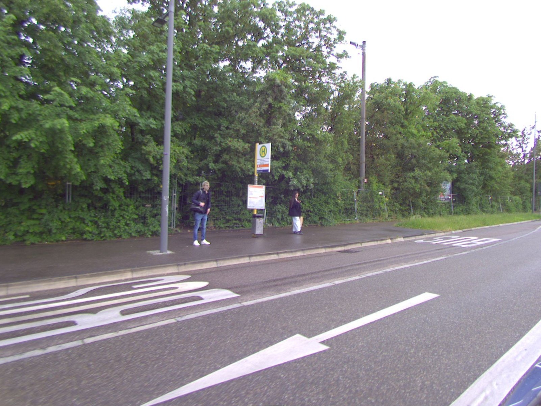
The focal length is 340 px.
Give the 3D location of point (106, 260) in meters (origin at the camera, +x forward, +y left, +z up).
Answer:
(7.56, 3.65, -1.22)

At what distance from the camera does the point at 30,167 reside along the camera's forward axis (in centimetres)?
922

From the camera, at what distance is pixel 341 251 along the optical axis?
1109 centimetres

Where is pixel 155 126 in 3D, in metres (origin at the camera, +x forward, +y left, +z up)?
(11.59, 3.96, 2.54)

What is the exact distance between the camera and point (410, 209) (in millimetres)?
24947

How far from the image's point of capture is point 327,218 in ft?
59.9

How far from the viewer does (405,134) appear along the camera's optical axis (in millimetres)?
27009

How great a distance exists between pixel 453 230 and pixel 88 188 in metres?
16.5

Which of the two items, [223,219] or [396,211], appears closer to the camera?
[223,219]

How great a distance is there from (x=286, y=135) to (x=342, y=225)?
5.41 metres

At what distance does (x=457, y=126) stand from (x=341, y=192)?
20.2 metres

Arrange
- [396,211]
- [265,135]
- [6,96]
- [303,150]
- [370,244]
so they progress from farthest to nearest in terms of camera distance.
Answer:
[396,211] → [303,150] → [265,135] → [370,244] → [6,96]

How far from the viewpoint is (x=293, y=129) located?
54.7 ft

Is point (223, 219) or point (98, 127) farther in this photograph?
point (223, 219)

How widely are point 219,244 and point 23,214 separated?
585cm

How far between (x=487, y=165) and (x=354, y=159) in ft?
62.4

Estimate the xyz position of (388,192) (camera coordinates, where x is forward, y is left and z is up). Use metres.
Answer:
(23.11, -8.19, 0.74)

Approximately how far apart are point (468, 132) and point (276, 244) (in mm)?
29759

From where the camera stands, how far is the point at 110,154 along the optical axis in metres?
9.80

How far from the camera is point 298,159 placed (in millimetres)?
17318

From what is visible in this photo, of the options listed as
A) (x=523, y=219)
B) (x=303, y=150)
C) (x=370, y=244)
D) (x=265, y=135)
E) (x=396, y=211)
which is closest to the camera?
(x=370, y=244)

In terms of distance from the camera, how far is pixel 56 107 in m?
8.30

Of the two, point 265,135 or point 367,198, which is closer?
point 265,135
